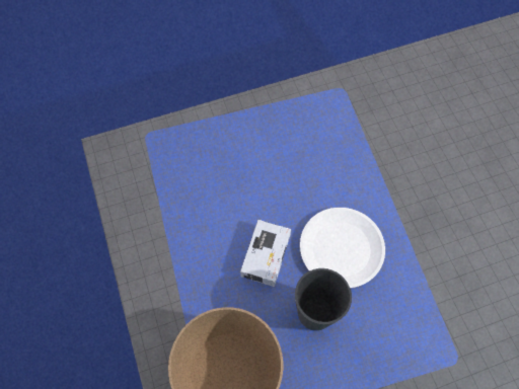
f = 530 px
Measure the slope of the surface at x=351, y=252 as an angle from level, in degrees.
0
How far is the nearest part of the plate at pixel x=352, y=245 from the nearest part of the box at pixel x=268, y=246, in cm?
1.7
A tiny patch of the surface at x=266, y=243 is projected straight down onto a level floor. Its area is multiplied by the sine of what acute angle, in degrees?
90
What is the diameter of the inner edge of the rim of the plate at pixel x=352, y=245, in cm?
12.3
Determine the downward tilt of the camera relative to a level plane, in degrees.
65
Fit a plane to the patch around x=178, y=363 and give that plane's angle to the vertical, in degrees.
8
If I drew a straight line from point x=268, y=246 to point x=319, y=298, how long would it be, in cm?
11.0
